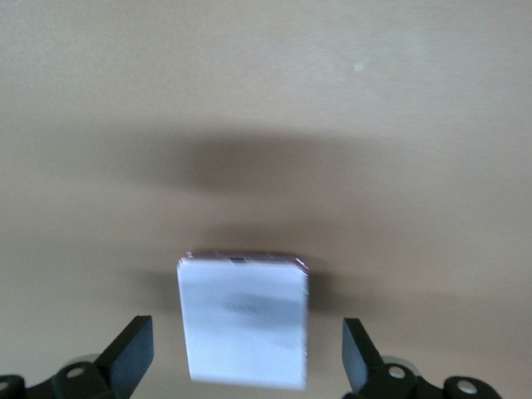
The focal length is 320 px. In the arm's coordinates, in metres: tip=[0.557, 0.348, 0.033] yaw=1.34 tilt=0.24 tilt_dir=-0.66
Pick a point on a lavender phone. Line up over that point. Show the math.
Lavender phone: pixel (243, 320)
Spot straight below the gripper: (253, 304)
Error right in the picture ≈ -0.006 m
Error up in the picture ≈ -0.012 m
Picture right, in the arm's axes = (cos(yaw), sin(yaw)) = (cos(1.34), sin(1.34)) = (0.229, 0.973)
Picture up, in the arm's axes = (-sin(yaw), cos(yaw)) = (-0.973, 0.229)
Move = error right × picture right + error up × picture up = -0.006 × (0.229, 0.973) + (-0.012) × (-0.973, 0.229) = (0.010, -0.009) m
New position = tip + move = (0.557, 0.348) + (0.010, -0.009) = (0.567, 0.339) m
Length of the move = √(0.010² + (-0.009)²) = 0.013 m
Lined up to begin with (within 0.02 m)? 0.013 < 0.02, so yes
